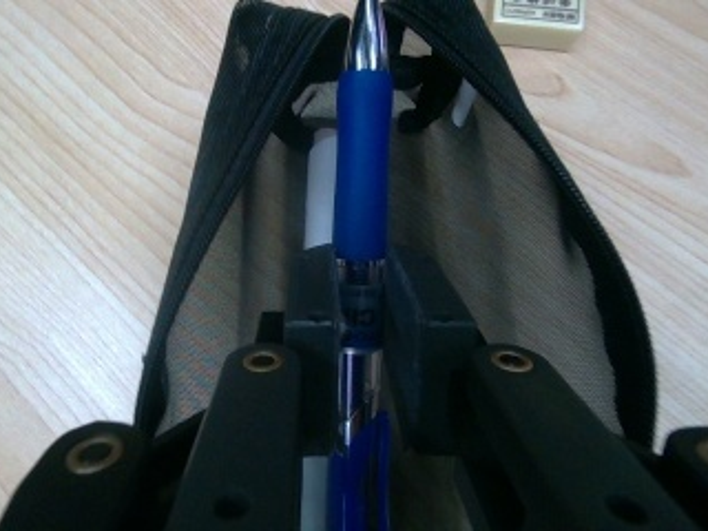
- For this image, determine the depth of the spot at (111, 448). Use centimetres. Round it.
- Somewhere near 6 centimetres.
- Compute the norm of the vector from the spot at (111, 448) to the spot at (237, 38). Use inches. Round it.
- They're about 4 inches apart.
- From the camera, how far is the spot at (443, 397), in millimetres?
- Somewhere near 80 millimetres.
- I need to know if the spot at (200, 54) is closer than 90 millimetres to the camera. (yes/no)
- no
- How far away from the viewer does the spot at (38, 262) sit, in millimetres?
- About 164 millimetres from the camera.
